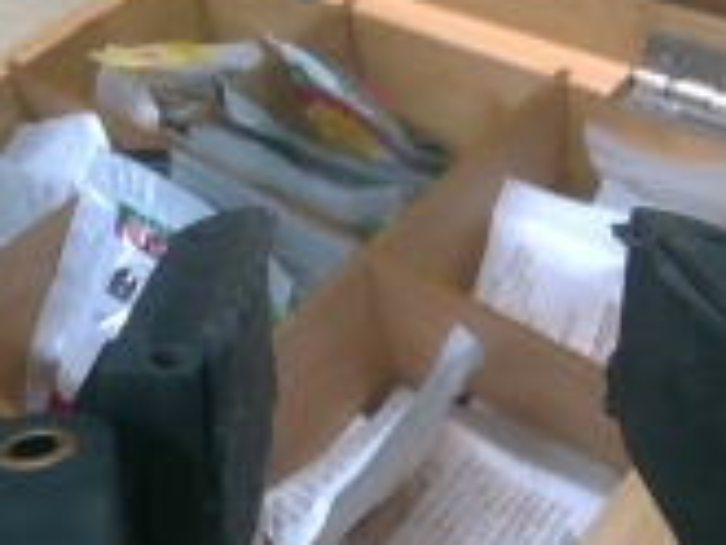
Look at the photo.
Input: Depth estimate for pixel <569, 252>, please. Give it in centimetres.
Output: 20.7 centimetres.
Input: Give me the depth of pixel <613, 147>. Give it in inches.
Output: 8.7 inches.
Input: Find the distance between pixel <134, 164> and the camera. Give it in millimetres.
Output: 217 millimetres.
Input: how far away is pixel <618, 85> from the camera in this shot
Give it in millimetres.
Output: 218 millimetres.
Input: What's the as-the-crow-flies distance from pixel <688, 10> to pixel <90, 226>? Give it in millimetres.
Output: 144 millimetres.
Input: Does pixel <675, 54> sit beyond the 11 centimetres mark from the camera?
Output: Yes.
